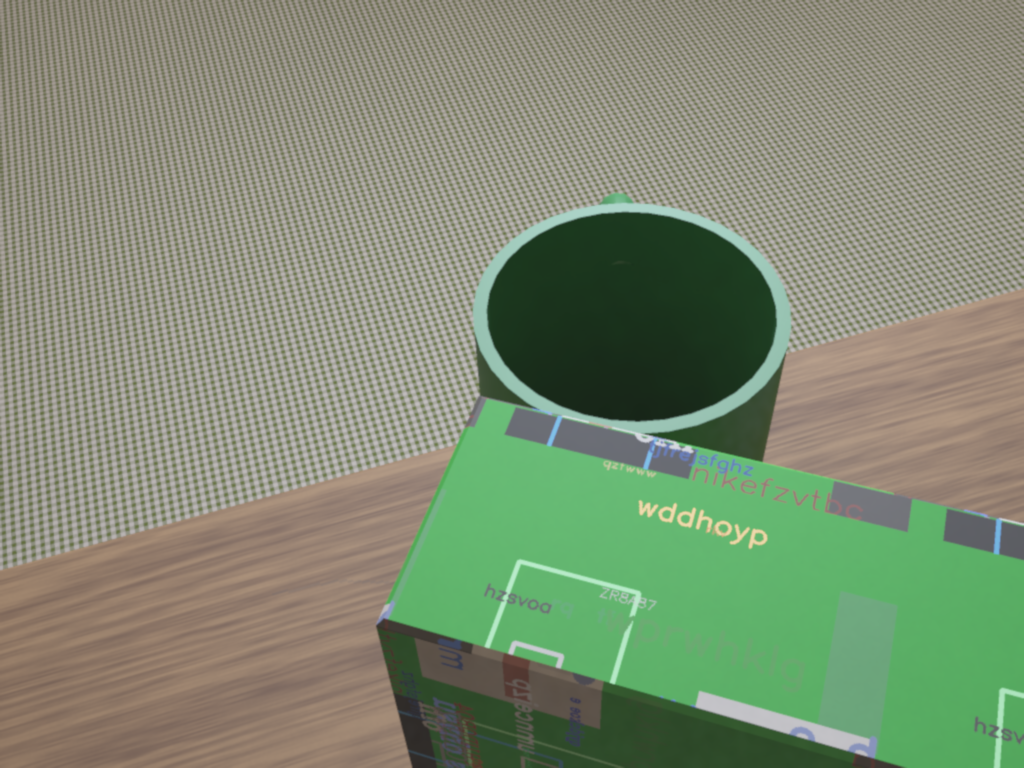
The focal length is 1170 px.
front-most of point (x=559, y=226), point (x=88, y=619): point (x=559, y=226)
estimated depth of point (x=451, y=298): 1351 mm
depth reading for point (x=721, y=397): 306 mm
point (x=514, y=220) depth: 1433 mm
point (x=711, y=410) depth estimate: 238 mm
